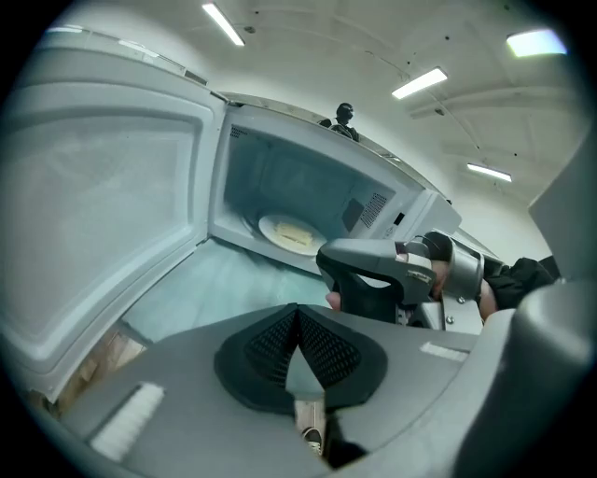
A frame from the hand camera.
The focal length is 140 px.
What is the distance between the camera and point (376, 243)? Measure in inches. 4.9
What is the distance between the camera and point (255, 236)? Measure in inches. 10.2
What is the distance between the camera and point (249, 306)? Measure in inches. 7.7
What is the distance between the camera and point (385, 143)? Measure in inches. 115.6
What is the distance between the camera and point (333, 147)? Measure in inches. 6.4
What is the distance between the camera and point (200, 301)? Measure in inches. 6.6
